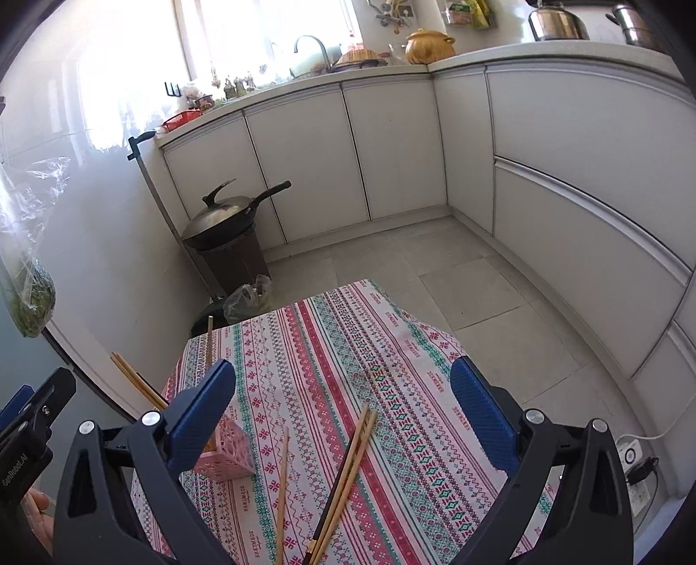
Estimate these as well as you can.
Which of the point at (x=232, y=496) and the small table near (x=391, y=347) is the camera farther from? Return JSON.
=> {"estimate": "small table near (x=391, y=347)"}
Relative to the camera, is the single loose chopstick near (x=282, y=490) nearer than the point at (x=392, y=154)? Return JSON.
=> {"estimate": true}
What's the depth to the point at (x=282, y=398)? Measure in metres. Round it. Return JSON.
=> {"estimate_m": 0.38}
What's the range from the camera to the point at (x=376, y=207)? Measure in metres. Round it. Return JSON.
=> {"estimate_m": 1.20}
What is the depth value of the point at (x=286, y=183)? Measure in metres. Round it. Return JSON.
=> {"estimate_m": 0.76}
